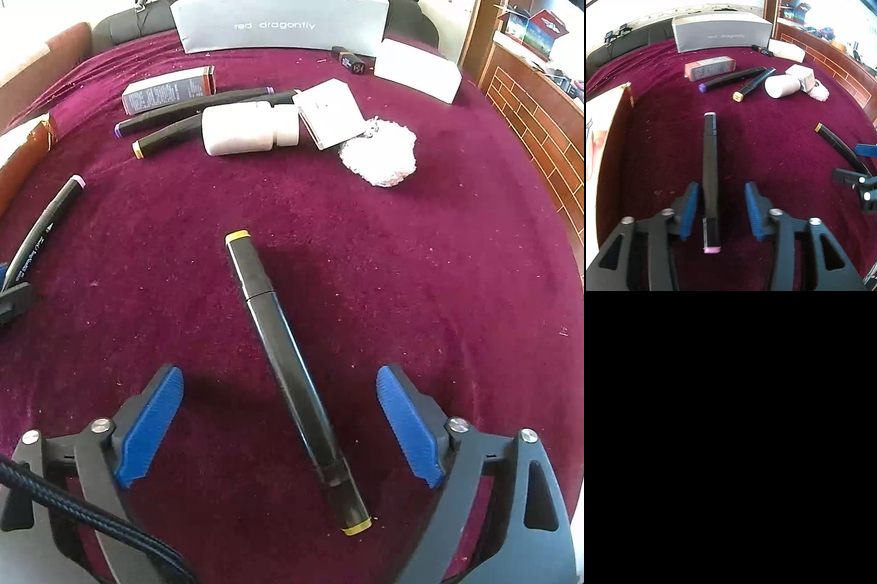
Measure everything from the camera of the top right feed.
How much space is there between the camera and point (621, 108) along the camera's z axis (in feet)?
0.440

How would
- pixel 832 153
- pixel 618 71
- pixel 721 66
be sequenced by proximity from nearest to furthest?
1. pixel 832 153
2. pixel 721 66
3. pixel 618 71

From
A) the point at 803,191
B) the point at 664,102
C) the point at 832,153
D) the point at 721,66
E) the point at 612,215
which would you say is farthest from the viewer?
the point at 721,66

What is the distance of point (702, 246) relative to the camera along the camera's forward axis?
0.092 m

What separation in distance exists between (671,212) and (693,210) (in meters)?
0.017

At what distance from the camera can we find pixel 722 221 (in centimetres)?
10.7

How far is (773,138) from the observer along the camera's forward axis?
16.1cm

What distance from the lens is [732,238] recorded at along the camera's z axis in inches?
3.90

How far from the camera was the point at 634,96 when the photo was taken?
0.197 metres

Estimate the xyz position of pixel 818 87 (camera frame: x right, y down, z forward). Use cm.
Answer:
(16.9, -11.2, 20.9)

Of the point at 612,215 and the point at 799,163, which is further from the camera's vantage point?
the point at 799,163

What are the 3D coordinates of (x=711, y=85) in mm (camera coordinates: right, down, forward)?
(-30, -94, 197)

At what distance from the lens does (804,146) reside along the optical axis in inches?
6.25

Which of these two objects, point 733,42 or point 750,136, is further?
point 733,42

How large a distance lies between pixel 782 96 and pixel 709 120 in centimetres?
12.8

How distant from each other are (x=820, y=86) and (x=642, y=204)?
33.0 cm

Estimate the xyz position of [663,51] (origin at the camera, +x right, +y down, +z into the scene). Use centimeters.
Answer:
(-21.4, -31.3, 32.8)

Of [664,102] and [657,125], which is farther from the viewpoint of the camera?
[664,102]

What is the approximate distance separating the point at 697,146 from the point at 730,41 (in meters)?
0.359

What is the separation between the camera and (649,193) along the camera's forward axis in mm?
113

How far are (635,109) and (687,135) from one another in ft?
0.377

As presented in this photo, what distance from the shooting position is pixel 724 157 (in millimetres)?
142

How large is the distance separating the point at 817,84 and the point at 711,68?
0.676 feet
